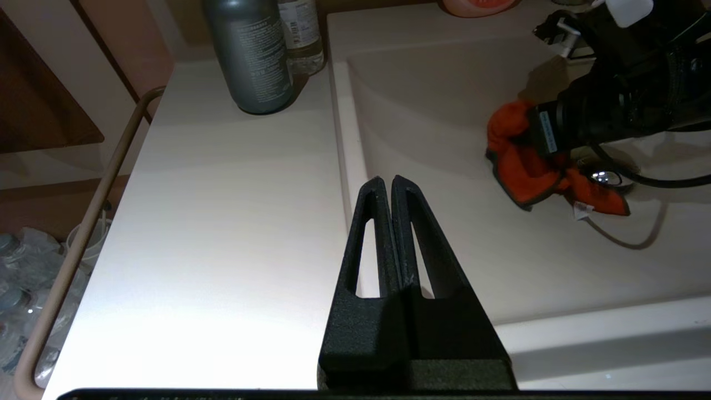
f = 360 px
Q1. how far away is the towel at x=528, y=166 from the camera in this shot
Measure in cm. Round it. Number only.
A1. 38

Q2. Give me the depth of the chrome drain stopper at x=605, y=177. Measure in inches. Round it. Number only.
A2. 16

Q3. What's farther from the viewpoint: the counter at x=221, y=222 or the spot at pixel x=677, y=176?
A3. spot at pixel x=677, y=176

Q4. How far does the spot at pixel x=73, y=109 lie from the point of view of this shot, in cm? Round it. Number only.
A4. 56

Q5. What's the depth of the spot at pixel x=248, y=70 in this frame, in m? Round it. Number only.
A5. 0.39

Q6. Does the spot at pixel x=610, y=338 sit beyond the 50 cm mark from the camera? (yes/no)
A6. No

